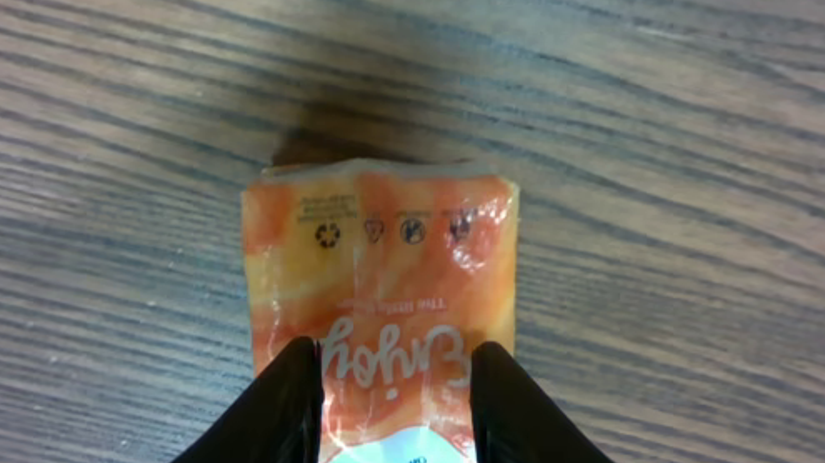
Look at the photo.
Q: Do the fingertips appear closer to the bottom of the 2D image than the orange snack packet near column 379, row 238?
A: Yes.
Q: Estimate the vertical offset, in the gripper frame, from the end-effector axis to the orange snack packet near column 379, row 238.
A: A correction of 18 mm up.
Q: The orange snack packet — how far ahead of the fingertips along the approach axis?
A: The orange snack packet is 13 mm ahead.
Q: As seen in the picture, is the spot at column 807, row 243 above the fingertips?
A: Yes.
